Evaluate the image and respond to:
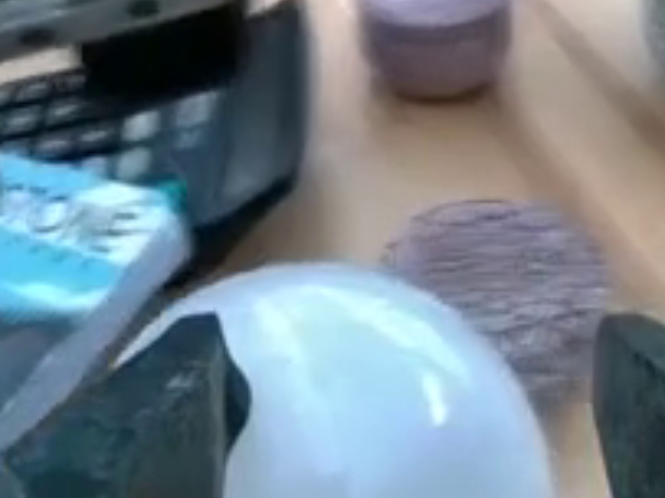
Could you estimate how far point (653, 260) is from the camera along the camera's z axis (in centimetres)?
34.1

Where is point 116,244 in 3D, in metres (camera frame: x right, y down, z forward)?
(-0.063, -0.002, 0.307)

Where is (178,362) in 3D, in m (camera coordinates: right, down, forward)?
(-0.014, 0.010, 0.094)

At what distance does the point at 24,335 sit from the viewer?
0.29 meters

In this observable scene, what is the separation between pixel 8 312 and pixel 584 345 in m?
0.16

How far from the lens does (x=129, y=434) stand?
79 millimetres

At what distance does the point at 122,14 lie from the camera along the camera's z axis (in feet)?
0.59

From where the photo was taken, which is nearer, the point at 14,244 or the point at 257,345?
the point at 257,345

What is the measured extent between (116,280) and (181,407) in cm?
21.8

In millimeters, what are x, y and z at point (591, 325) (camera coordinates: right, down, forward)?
(66, 19, 274)

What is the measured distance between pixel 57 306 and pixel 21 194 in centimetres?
5.4

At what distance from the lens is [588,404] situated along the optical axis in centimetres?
29.8

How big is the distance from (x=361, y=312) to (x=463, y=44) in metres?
0.29

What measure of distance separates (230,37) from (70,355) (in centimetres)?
12.1

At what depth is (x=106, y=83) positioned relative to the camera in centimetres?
20.1

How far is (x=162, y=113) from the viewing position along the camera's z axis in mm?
370

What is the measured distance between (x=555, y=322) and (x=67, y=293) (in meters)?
0.13

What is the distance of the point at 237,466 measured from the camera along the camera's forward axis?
0.11 metres

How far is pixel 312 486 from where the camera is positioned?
10.7cm
